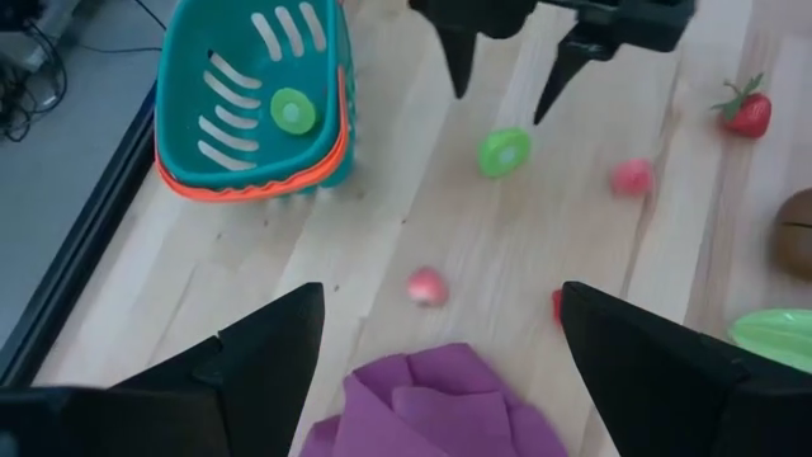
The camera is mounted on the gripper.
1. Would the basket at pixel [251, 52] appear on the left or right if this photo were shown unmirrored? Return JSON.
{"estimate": "left"}
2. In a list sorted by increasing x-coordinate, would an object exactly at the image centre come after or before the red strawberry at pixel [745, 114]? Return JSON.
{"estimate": "before"}
